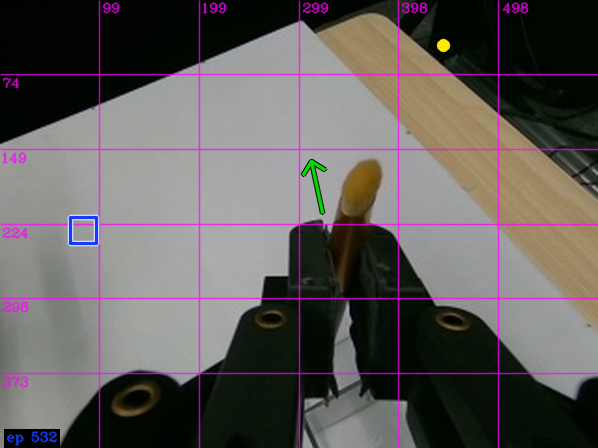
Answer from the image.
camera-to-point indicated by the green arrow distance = 36.0 cm.
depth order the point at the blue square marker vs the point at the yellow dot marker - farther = The point at the yellow dot marker.
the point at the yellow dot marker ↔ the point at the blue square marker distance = 144.0 cm.
